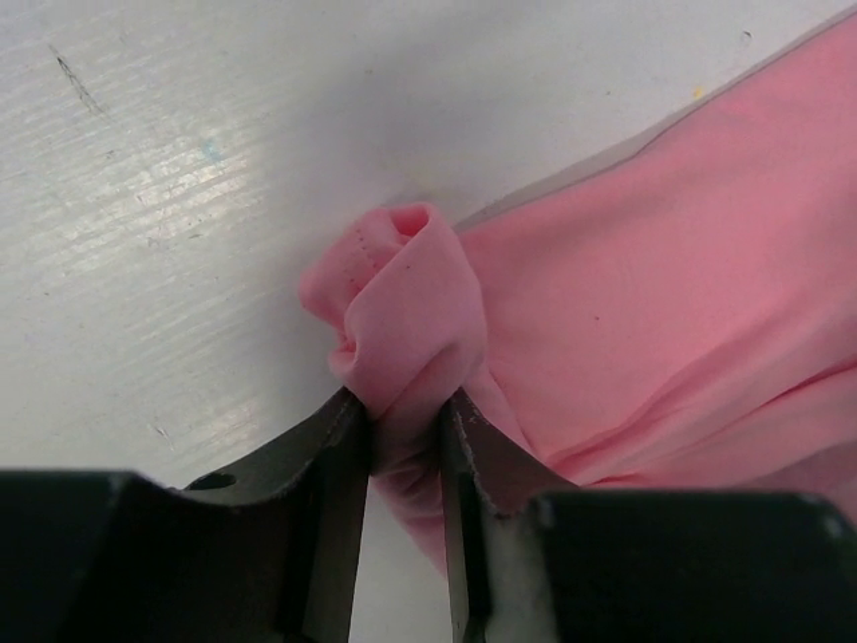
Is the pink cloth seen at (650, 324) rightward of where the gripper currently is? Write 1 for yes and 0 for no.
1
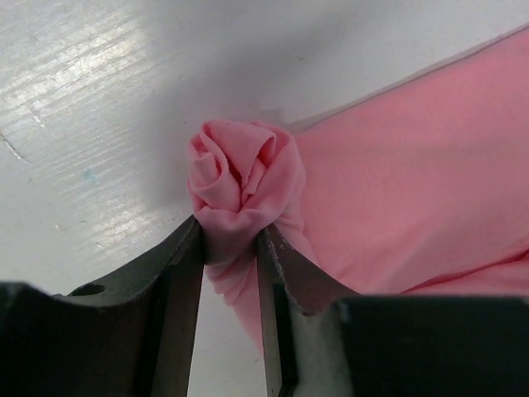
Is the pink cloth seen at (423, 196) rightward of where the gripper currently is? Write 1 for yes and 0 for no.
1
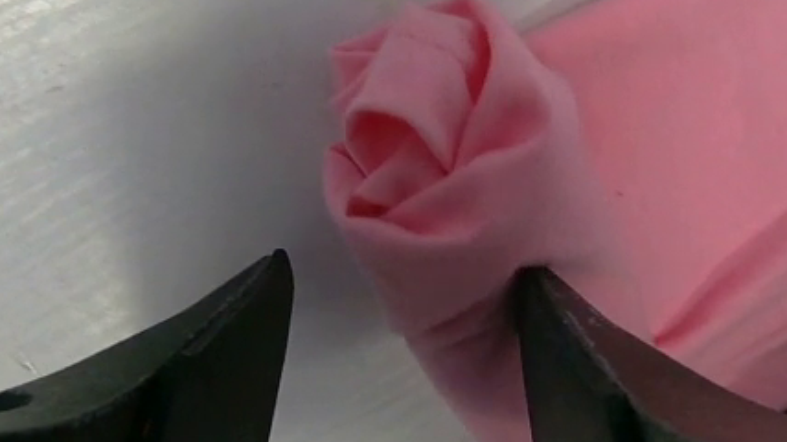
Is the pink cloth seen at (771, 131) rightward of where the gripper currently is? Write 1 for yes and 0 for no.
1
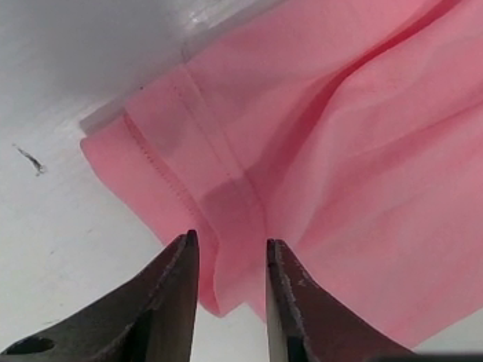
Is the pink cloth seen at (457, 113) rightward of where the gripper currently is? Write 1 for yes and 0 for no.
1
